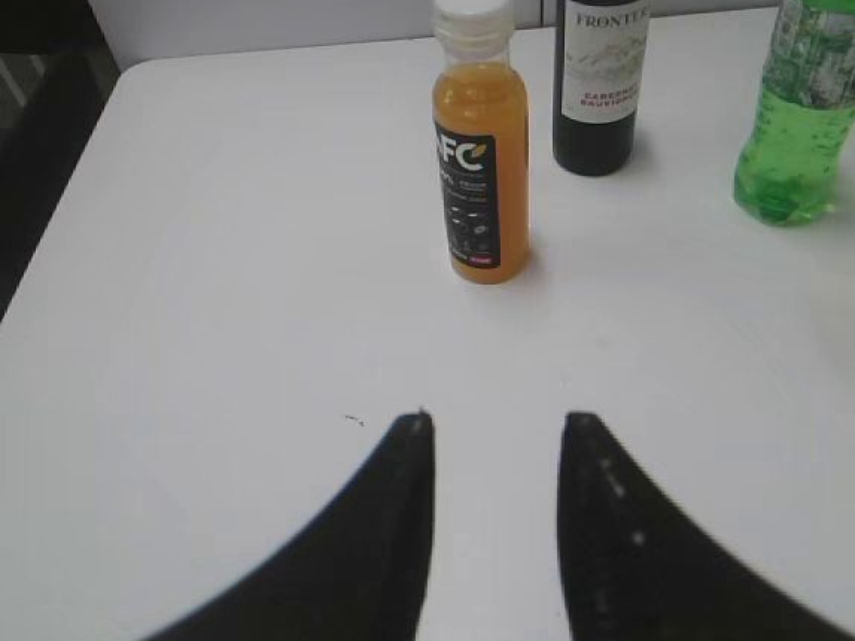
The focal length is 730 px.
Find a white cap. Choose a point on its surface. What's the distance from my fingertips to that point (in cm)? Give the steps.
Where the fingertips would meet: at (494, 471), depth: about 12.0 cm
White cap: at (474, 23), depth: about 34.1 cm
Forward = object depth - fingertip depth = 34.1 - 12.0 = 22.1 cm
Right of the fingertips: about -0.5 cm
Down from the fingertips: about -14.9 cm
Straight-line distance = sqrt(forward^2 + right^2 + down^2) = sqrt(22.1^2 + (-0.5)^2 + (-14.9)^2) = 26.7 cm
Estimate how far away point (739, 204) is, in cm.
50.9
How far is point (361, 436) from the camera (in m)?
0.399
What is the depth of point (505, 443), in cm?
39.4
